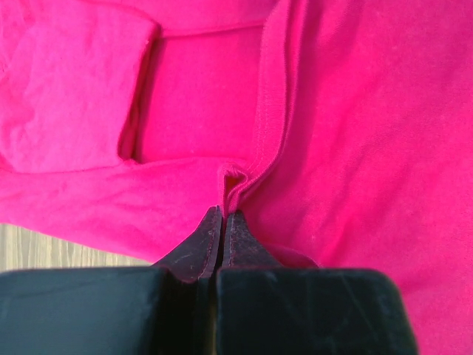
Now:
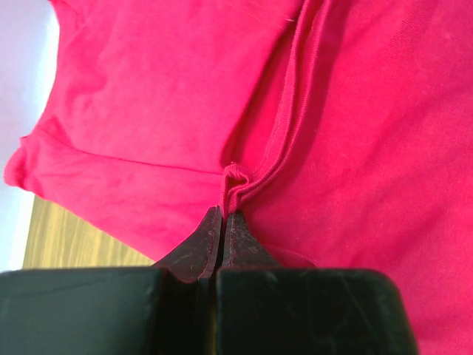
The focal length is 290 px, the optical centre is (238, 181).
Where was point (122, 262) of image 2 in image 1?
[71, 258]
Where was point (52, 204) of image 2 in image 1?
[7, 225]
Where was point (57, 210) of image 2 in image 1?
[11, 229]
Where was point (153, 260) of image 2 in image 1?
[91, 247]
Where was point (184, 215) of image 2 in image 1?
[106, 204]
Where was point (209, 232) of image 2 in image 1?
on the gripper
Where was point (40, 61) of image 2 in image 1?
out of view
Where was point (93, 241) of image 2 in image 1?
[45, 247]
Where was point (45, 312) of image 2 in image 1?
on the gripper
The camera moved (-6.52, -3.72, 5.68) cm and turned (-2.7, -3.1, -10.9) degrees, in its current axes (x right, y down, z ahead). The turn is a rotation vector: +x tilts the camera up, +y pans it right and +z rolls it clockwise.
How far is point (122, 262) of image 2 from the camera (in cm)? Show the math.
Match in image 1: (71, 258)
Lens distortion: small
Without the rotation = (71, 258) rotated by (2.7, 3.1, 10.9) degrees = (83, 211)
Disparity in y = 211 - 262 = -51 px
Pixels from centre = 211 - 181 = 30 px
Depth = (focal length * move down - pixels from centre * move ahead) / disparity = (290 * (-3.72) - 30 * 5.68) / (-51) = (-1078.8 - 170.4) / (-51) = -1249.2 / (-51) = 24.5 cm
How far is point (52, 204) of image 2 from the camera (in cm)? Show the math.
Match in image 1: (7, 225)
Lens distortion: small
Without the rotation = (7, 225) rotated by (2.7, 3.1, 10.9) degrees = (29, 169)
Disparity in y = 169 - 204 = -35 px
Pixels from centre = 169 - 181 = -12 px
Depth = (focal length * move down - pixels from centre * move ahead) / disparity = (290 * (-3.72) - (-12) * 5.68) / (-35) = (-1078.8 - (-68.16)) / (-35) = -1010.64 / (-35) = 28.9 cm
